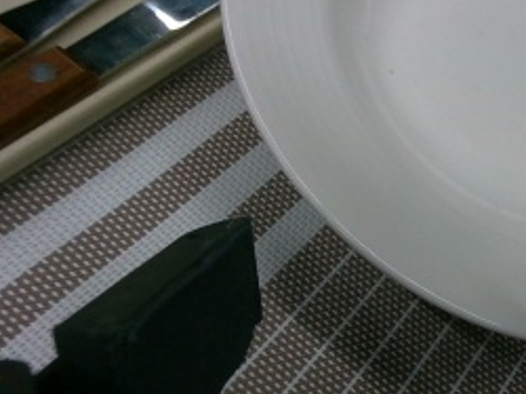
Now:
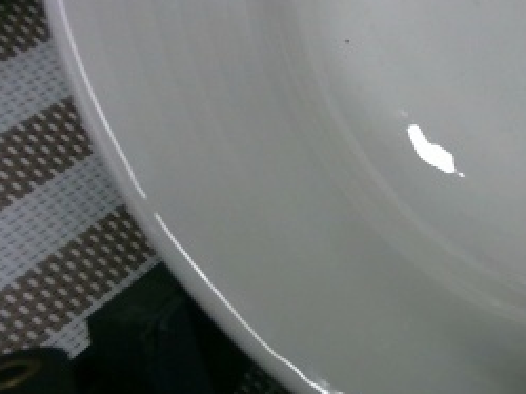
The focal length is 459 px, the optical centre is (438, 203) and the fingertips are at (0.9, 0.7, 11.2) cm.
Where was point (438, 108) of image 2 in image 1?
[462, 111]
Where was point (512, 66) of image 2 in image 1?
[515, 74]
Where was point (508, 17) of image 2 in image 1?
[508, 40]
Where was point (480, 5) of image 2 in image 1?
[486, 34]
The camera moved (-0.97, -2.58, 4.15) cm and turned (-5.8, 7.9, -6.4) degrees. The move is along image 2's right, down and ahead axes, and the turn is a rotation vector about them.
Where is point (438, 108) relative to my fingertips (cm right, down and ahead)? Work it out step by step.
Match in image 1: (462, 111)
Lens distortion: small
Corrected for the turn = (462, 111) rotated by (5.8, -7.9, 6.4) degrees = (412, 61)
Shift in y = 61 - 108 = -47 px
Pixels from centre = 61 - 203 = -142 px
Depth = (focal length · move down - pixels from centre · move ahead) / shift = (459 · (-2.58) - (-142) · 4.15) / (-47) = (-1184.22 - (-589.3)) / (-47) = -594.92 / (-47) = 12.7 cm
Right of the camera = (x - centre x) · depth / focal length = (438 - 438) · 12.7 / 459 = 0.0 cm
Down from the camera = (y - centre y) · depth / focal length = (108 - 203) · 12.7 / 459 = -2.6 cm
From the fingertips = (right, down, depth) - fingertips = (0.0, -2.6, 12.7) - (0.9, 0.7, 11.2) = (-0.9, -3.3, 1.5) cm
Between the fingers? no
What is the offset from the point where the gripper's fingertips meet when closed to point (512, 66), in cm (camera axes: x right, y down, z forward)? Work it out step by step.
Match in image 1: (515, 74)
Lens distortion: small
Corrected for the turn = (515, 74) rotated by (5.8, -7.9, 6.4) degrees = (469, 31)
Shift in x = 469 - 512 = -43 px
Pixels from centre = 469 - 438 = 31 px
Depth = (focal length · move right - pixels from centre · move ahead) / shift = (459 · (-0.97) - 31 · 4.15) / (-43) = (-445.23 - 128.65) / (-43) = -573.88 / (-43) = 13.3 cm
Right of the camera = (x - centre x) · depth / focal length = (512 - 438) · 13.3 / 459 = 2.1 cm
Down from the camera = (y - centre y) · depth / focal length = (66 - 203) · 13.3 / 459 = -4.0 cm
From the fingertips = (right, down, depth) - fingertips = (2.1, -4.0, 13.3) - (0.9, 0.7, 11.2) = (1.2, -4.7, 2.1) cm
Between the fingers? no
